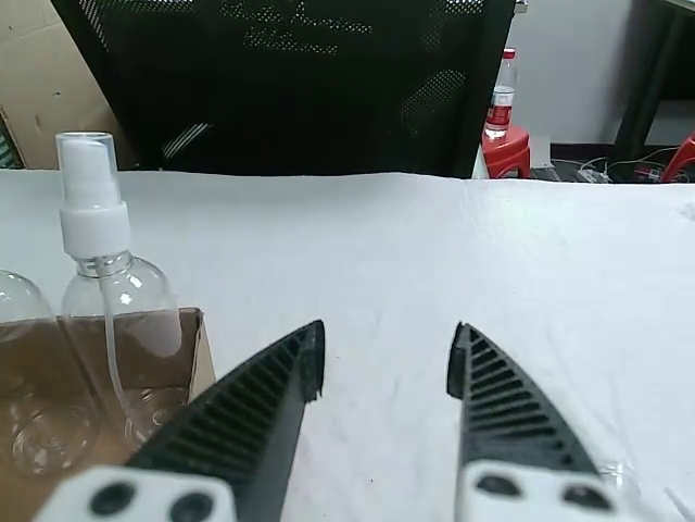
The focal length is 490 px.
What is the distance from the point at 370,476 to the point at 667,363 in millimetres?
183

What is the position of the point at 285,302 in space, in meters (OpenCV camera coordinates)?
(-0.048, 0.027, 0.319)

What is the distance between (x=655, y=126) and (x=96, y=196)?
2.089 metres

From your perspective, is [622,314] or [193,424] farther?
[622,314]

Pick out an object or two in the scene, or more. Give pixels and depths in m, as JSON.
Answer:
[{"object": "black chair", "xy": [283, 76], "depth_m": 0.517}]

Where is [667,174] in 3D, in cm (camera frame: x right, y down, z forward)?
(91.7, -25.8, 146.0)

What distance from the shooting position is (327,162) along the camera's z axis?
59.5 cm

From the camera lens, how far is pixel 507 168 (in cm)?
134.2

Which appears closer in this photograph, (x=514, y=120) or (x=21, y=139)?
(x=21, y=139)

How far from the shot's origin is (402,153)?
585 mm

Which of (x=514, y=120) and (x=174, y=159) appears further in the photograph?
(x=514, y=120)

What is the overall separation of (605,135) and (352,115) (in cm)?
177.3

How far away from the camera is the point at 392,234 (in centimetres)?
38.3

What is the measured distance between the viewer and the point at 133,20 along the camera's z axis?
0.499 metres

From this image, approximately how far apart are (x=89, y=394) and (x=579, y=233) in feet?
1.131

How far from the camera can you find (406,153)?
1.918ft

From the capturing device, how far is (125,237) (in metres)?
0.186

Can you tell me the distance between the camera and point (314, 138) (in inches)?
22.50
